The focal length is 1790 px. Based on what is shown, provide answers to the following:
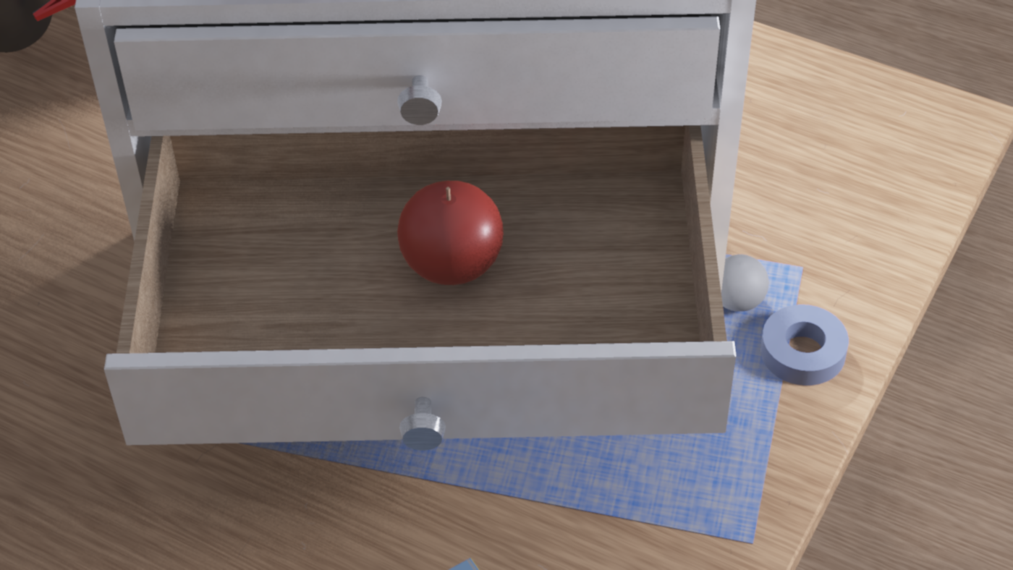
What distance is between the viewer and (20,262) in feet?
4.954

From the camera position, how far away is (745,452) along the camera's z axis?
4.501 feet

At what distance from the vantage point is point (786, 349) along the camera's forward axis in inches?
55.62

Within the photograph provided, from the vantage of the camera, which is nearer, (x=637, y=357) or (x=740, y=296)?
(x=637, y=357)

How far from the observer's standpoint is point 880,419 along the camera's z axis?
2.471m

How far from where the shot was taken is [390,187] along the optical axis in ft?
4.157

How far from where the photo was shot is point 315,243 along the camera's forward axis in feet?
4.047

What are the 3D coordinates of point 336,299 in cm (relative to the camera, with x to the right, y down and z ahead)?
(-11.4, 0.9, 120.0)

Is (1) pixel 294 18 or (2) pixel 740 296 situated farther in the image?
(2) pixel 740 296

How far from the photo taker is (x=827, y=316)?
143.4 centimetres

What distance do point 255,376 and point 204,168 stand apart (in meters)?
0.243

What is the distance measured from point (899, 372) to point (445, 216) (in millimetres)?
1494

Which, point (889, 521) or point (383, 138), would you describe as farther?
point (889, 521)

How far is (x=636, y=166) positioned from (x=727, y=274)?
0.200 meters

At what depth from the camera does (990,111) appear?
161.3 cm

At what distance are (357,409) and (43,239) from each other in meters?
0.534

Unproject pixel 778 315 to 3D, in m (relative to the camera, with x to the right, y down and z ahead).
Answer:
(0.217, 0.025, 1.435)
